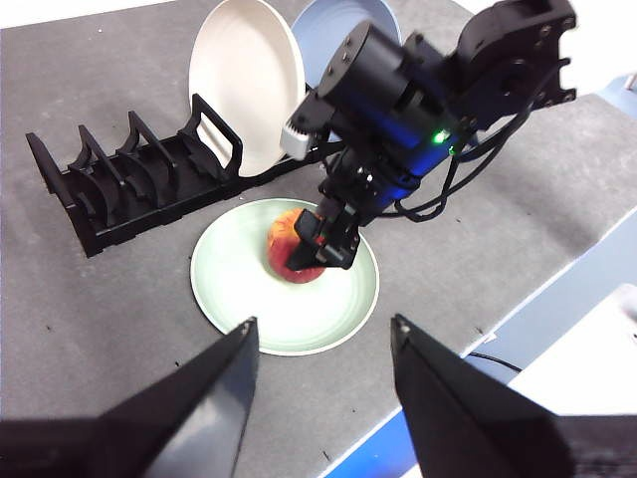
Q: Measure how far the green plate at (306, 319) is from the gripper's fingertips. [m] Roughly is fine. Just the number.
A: 0.35
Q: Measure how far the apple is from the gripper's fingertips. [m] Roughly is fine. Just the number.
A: 0.32
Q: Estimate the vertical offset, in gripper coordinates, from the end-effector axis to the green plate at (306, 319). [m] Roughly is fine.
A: down by 0.17
